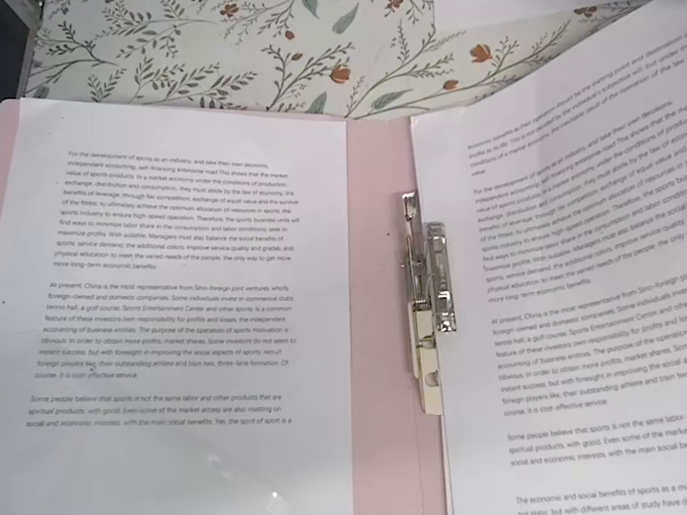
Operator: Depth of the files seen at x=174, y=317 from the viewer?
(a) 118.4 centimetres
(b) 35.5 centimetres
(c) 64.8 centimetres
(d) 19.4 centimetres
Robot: b
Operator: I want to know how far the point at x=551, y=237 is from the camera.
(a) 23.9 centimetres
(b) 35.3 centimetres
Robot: b
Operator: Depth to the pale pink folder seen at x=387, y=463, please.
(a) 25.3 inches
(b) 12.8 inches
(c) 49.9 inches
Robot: b
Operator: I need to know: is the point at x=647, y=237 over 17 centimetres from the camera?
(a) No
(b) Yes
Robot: b
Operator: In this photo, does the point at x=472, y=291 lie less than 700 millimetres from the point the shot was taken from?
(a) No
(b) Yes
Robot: b
